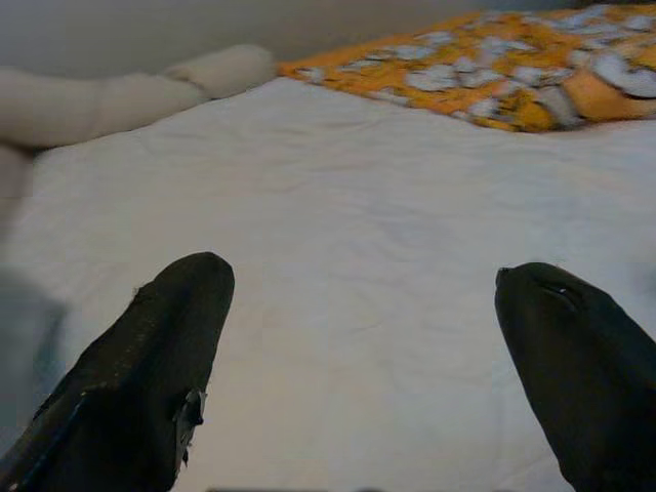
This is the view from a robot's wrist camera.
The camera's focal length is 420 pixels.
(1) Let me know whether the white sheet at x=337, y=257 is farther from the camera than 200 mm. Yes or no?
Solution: yes
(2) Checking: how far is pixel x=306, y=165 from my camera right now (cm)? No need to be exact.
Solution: about 71 cm
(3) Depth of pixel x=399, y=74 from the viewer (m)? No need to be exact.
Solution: about 1.01 m
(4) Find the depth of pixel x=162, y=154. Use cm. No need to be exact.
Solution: about 86 cm
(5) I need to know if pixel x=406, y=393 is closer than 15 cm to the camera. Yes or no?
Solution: no
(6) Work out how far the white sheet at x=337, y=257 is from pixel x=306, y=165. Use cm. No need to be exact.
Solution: about 27 cm
